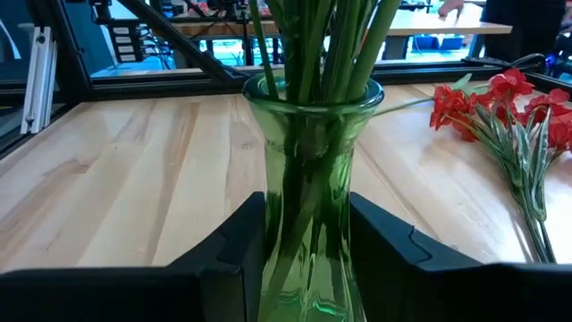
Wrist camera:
How far should you strafe to line up with the vase at column 310, row 293 in m?
left 0.002

Estimate the camera's range to the vase at column 310, row 293. Use m.
0.095

